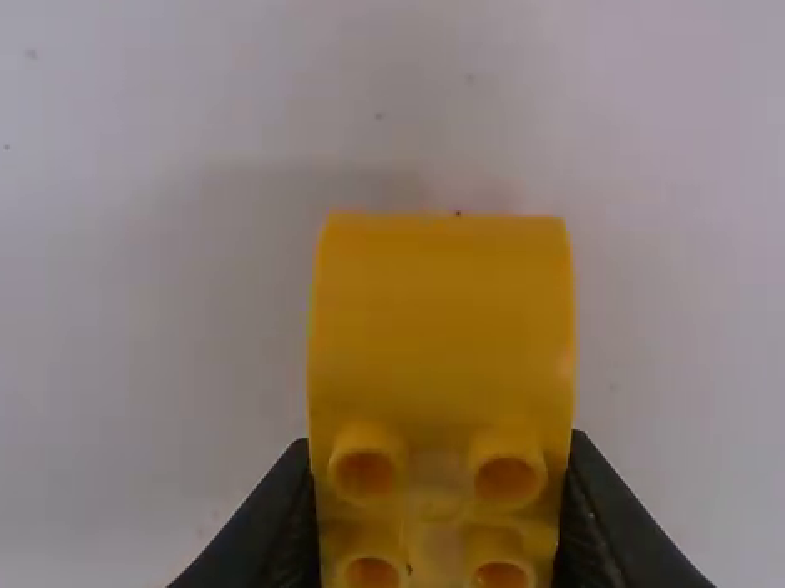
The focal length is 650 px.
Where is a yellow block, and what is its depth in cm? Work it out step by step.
Location: (441, 314)
Edge pixels: (308, 408), (574, 415)
Size in pixels = √((574 - 308)² + (415 - 408)²) = 266 px
Physical size ≈ 3.2 cm
Depth = focal length × physical size / size in pixels = 650 × 3.2 / 266 = 7.8 cm
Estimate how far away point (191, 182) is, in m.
0.11
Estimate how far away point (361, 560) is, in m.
0.09
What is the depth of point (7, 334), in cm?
11.4
